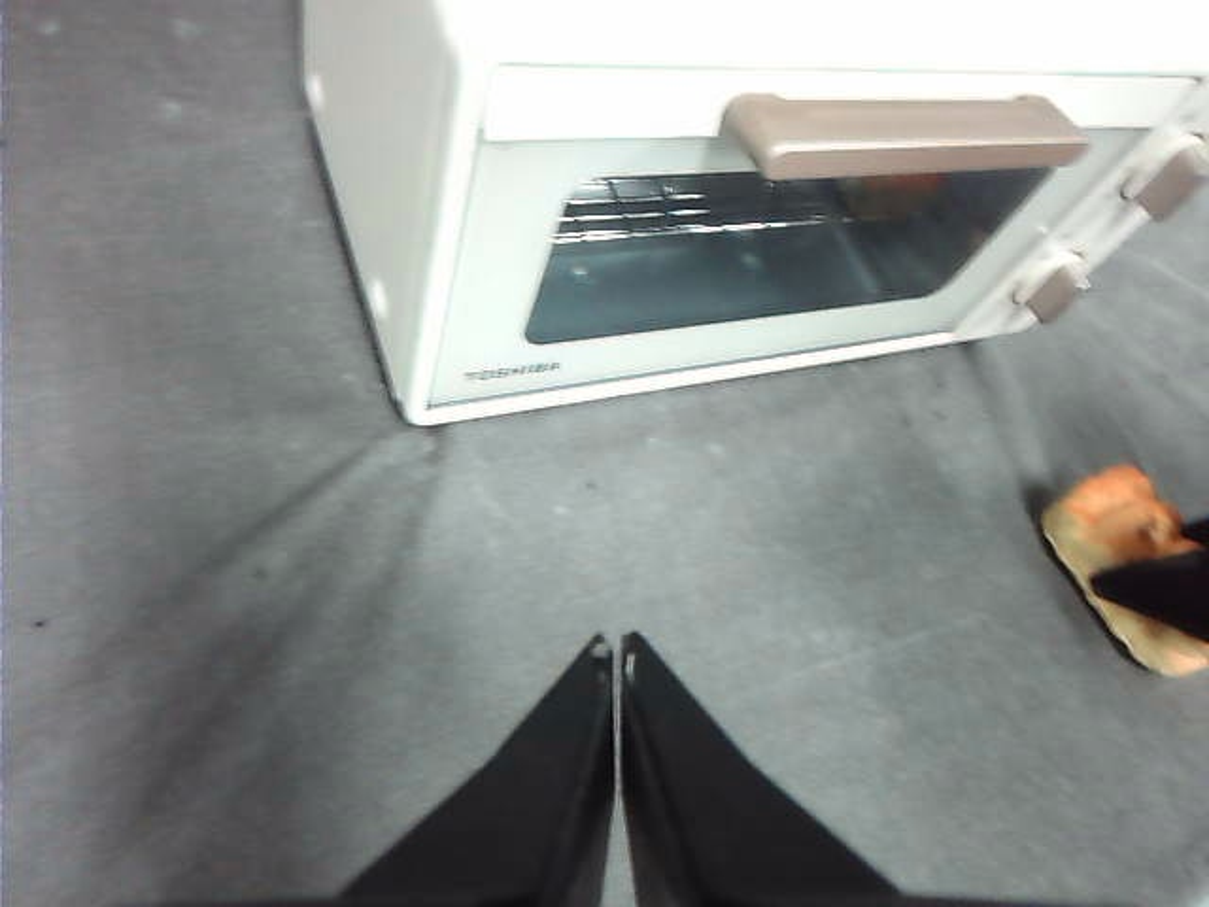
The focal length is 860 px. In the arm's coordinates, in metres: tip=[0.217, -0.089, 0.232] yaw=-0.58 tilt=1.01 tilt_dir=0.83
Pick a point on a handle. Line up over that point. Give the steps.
Handle: pixel (800, 140)
Where the gripper would land: (469, 885)
Error right in the image ≈ 0.056 m
Error up in the image ≈ 0.162 m
Image right, in the arm's axes = (cos(yaw), sin(yaw)) = (cos(-0.58), sin(-0.58)) = (0.836, -0.548)
Image up, in the arm's axes = (-sin(yaw), cos(yaw)) = (0.548, 0.836)
Move = error right · image right + error up · image up = 0.056 · (0.836, -0.548) + 0.162 · (0.548, 0.836) = (0.136, 0.105) m
Target = tip + move = (0.217, -0.089) + (0.136, 0.105) = (0.353, 0.016) m
Length of the move = √(0.136² + 0.105²) = 0.172 m
Lined up already (within 0.02 m)? 0.172 ≥ 0.02, so no
